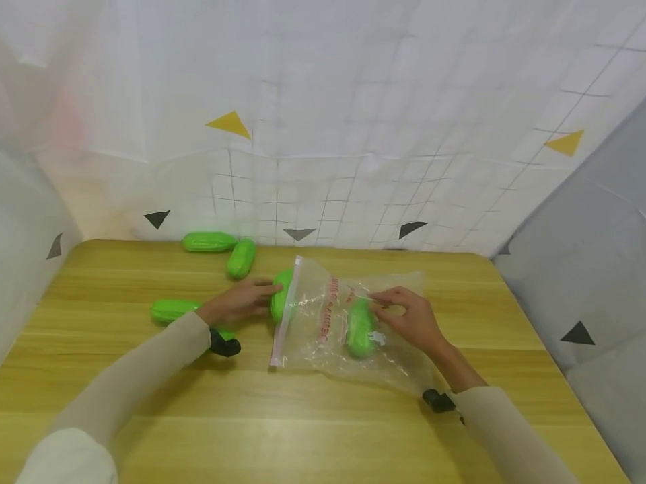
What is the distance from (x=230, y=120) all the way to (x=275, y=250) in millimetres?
361

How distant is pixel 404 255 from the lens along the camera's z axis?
32.64 inches

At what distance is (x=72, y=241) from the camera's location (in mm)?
652

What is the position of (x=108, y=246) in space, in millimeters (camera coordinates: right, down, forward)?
(-501, 11, 683)

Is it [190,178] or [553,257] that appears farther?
[553,257]

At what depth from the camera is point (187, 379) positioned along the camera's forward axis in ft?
1.72

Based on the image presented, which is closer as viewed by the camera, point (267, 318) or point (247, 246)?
point (267, 318)

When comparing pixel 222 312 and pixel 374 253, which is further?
pixel 374 253

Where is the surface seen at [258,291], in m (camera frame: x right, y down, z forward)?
(-0.114, 0.097, 0.555)

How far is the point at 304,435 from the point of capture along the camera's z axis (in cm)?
50.0

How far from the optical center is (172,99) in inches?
17.61

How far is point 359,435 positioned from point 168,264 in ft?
1.73

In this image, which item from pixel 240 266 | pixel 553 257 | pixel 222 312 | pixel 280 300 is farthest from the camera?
pixel 553 257

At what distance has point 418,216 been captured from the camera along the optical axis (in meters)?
0.76

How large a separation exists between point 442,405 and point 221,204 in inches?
22.11

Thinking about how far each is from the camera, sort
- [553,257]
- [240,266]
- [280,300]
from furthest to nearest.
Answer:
[553,257] > [240,266] > [280,300]

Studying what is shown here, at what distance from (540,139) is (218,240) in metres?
0.64

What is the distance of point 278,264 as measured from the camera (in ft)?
2.42

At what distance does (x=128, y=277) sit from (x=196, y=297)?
0.17 m

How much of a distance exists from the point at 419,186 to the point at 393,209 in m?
0.08

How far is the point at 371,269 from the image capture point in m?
0.73

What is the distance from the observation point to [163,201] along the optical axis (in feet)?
2.06

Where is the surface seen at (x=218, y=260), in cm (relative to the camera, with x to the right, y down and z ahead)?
(-24.5, 4.8, 72.1)
